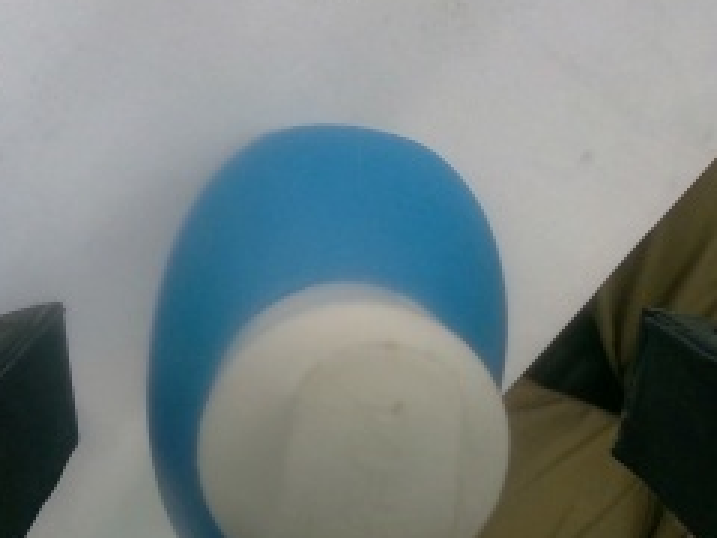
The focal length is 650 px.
1. How much distance separates the camera from the white cap located at (351, 437)? A rough figure will do. Reply in plain English.
I'd estimate 0.06 m.
2. Need depth of point (303, 330) from the camera. A rough figure will do. Reply in plain English.
That's 0.06 m.
3. I need to know: is point (545, 19) nearer the camera than point (455, 354) is?
no
4. How far is point (22, 162) from me, looking through this camera? A rough figure will do. Reply in plain English.
Somewhere near 0.23 m.
5. Camera distance of point (129, 410)? A rough figure will do. Reply in plain English.
0.25 m.
6. What distance is point (91, 19) from the camera at? A rough figure will do. Reply in plain English.
I'd say 0.23 m.
7. Along the viewing direction, how far away is point (593, 186)? A rough figure will do. Reply in plain English.
Close to 0.27 m.
